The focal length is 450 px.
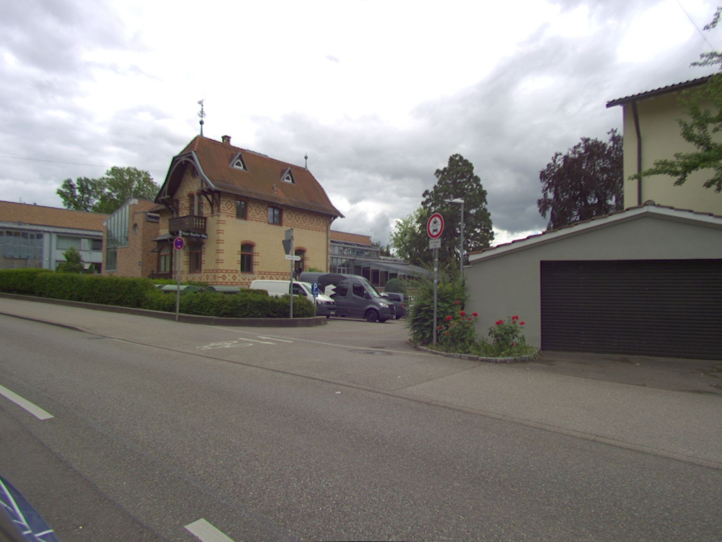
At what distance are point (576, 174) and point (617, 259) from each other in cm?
4281

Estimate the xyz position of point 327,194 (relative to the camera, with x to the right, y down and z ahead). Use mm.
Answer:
(-2876, -6417, 39207)

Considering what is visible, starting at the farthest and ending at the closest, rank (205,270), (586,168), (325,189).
(586,168) > (325,189) > (205,270)

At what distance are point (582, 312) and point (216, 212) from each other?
24505 mm

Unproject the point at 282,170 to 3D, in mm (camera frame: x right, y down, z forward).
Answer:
(-6260, -7839, 35984)

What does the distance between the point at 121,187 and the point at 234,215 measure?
192ft

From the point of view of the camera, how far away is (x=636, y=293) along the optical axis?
384 inches

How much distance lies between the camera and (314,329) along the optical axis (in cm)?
1268

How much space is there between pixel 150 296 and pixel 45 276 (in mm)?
10612

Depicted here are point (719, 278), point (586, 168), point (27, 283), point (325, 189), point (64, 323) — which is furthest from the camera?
point (586, 168)

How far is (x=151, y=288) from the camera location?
17.5m

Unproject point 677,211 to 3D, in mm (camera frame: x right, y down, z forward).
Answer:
(6591, -1202, 9317)

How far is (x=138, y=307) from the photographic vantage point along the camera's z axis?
16740 mm

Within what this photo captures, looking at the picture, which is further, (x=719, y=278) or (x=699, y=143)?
(x=699, y=143)

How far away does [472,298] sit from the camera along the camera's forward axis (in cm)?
1075

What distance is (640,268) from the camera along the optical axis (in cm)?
973

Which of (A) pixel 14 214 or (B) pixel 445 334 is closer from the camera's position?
(B) pixel 445 334

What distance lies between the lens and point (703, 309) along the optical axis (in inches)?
365

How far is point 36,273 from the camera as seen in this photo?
24.5 meters

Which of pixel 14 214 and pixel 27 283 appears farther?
pixel 14 214

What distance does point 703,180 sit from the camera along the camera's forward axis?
15.2m

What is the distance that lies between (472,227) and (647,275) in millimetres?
55480

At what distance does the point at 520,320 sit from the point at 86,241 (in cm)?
5985
